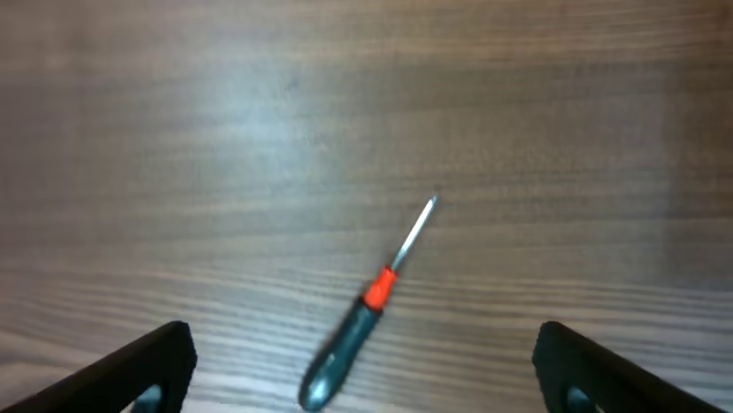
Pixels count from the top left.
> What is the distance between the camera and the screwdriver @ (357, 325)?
Approximately 208 mm.
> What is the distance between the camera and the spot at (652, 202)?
Approximately 196 mm.
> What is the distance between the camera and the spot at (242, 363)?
Approximately 239 mm.
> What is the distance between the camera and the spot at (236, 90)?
Approximately 223 mm.
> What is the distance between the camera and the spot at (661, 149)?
Approximately 193 mm.
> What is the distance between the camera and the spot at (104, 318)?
Approximately 251 mm.
